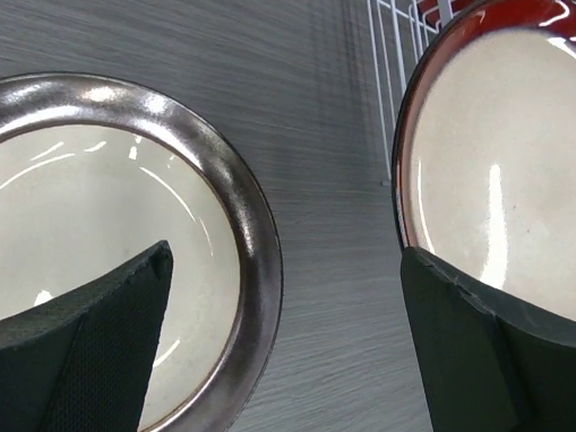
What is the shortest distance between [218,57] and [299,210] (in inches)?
5.36

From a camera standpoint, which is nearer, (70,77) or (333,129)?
(70,77)

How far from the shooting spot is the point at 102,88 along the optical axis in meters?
0.245

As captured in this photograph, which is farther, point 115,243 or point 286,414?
point 286,414

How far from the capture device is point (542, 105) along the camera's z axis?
235 millimetres

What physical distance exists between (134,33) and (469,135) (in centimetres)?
22.5

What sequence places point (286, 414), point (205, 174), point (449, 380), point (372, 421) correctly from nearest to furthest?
point (449, 380)
point (205, 174)
point (286, 414)
point (372, 421)

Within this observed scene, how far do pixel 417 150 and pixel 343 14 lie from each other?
0.992 ft

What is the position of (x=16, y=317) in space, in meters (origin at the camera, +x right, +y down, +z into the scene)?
(-0.051, 0.019, 0.084)

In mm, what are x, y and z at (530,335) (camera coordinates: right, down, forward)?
(40, 20, 72)

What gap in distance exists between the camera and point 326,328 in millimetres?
363

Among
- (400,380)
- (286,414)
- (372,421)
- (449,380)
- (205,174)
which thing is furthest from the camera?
(400,380)

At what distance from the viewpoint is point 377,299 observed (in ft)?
1.343

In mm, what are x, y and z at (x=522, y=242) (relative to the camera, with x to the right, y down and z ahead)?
(123, 14, 229)

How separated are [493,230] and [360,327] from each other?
7.59 inches

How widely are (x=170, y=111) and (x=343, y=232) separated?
19.1 centimetres

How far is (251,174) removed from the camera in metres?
0.297

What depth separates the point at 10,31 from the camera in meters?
0.247

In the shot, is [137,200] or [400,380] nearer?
[137,200]

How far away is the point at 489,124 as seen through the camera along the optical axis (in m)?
0.223

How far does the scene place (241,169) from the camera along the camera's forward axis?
29.4 cm

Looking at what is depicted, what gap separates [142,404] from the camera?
12.1cm

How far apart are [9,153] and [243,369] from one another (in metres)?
0.177
